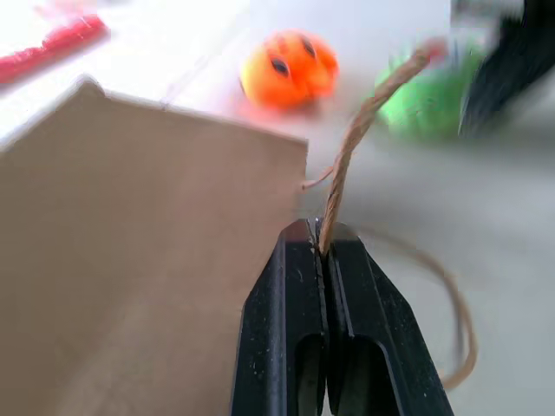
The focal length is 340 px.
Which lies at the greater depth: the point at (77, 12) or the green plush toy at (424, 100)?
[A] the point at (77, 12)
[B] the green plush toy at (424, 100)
A
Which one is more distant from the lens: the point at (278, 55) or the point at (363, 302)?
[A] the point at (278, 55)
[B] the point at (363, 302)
A
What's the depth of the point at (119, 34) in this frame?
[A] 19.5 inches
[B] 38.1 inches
A
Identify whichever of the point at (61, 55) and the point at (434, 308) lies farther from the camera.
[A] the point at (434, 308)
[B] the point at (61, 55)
B
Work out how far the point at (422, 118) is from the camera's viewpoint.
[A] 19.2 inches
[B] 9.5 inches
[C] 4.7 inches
B
